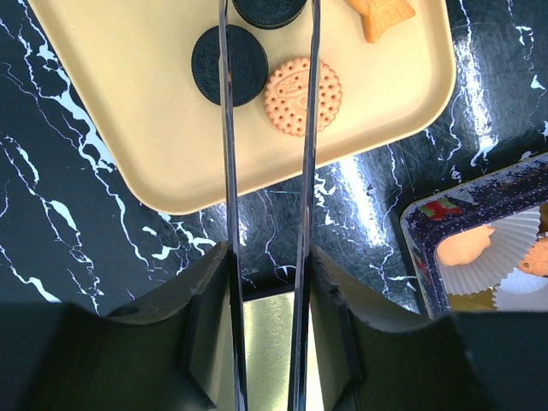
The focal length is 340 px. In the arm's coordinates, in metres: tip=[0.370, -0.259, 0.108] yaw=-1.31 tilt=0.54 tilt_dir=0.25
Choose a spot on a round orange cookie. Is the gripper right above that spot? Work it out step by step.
Round orange cookie: pixel (286, 96)
Going straight down, the gripper lands at: (271, 192)
Error right in the picture ≈ 0.008 m
Error up in the picture ≈ 0.066 m
Picture right, in the arm's axes = (cos(yaw), sin(yaw)) = (cos(-1.31), sin(-1.31)) = (0.258, -0.966)
Picture up, in the arm's axes = (-sin(yaw), cos(yaw)) = (0.966, 0.258)
Move = error right × picture right + error up × picture up = 0.008 × (0.258, -0.966) + 0.066 × (0.966, 0.258) = (0.066, 0.009) m
New position = tip + move = (0.370, -0.259) + (0.066, 0.009) = (0.436, -0.250) m
Distance to move = √(0.066² + 0.009²) = 0.067 m
Lined up (within 0.02 m)? 0.067 ≥ 0.02, so no
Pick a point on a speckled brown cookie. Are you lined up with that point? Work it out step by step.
Speckled brown cookie: pixel (533, 265)
Going straight down, the gripper lands at: (271, 192)
Error right in the picture ≈ 0.190 m
Error up in the picture ≈ -0.045 m
Picture right, in the arm's axes = (cos(yaw), sin(yaw)) = (cos(-1.31), sin(-1.31)) = (0.258, -0.966)
Picture up, in the arm's axes = (-sin(yaw), cos(yaw)) = (0.966, 0.258)
Move = error right × picture right + error up × picture up = 0.190 × (0.258, -0.966) + (-0.045) × (0.966, 0.258) = (0.006, -0.195) m
New position = tip + move = (0.370, -0.259) + (0.006, -0.195) = (0.376, -0.454) m
Distance to move = √(0.006² + (-0.195)²) = 0.195 m
Lined up (within 0.02 m)? 0.195 ≥ 0.02, so no
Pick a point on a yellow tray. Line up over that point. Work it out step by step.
Yellow tray: pixel (124, 50)
Going straight down, the gripper lands at: (271, 192)
Error right in the picture ≈ -0.091 m
Error up in the picture ≈ 0.092 m
Picture right, in the arm's axes = (cos(yaw), sin(yaw)) = (cos(-1.31), sin(-1.31)) = (0.258, -0.966)
Picture up, in the arm's axes = (-sin(yaw), cos(yaw)) = (0.966, 0.258)
Move = error right × picture right + error up × picture up = -0.091 × (0.258, -0.966) + 0.092 × (0.966, 0.258) = (0.065, 0.112) m
New position = tip + move = (0.370, -0.259) + (0.065, 0.112) = (0.435, -0.147) m
Distance to move = √(0.065² + 0.112²) = 0.129 m
Lined up already (within 0.02 m)? 0.129 ≥ 0.02, so no
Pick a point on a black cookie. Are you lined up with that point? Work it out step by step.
Black cookie: pixel (269, 14)
Going straight down, the gripper lands at: (271, 192)
Error right in the picture ≈ -0.002 m
Error up in the picture ≈ 0.111 m
Picture right, in the arm's axes = (cos(yaw), sin(yaw)) = (cos(-1.31), sin(-1.31)) = (0.258, -0.966)
Picture up, in the arm's axes = (-sin(yaw), cos(yaw)) = (0.966, 0.258)
Move = error right × picture right + error up × picture up = -0.002 × (0.258, -0.966) + 0.111 × (0.966, 0.258) = (0.107, 0.031) m
New position = tip + move = (0.370, -0.259) + (0.107, 0.031) = (0.477, -0.228) m
Distance to move = √(0.107² + 0.031²) = 0.111 m
Lined up (within 0.02 m)? 0.111 ≥ 0.02, so no
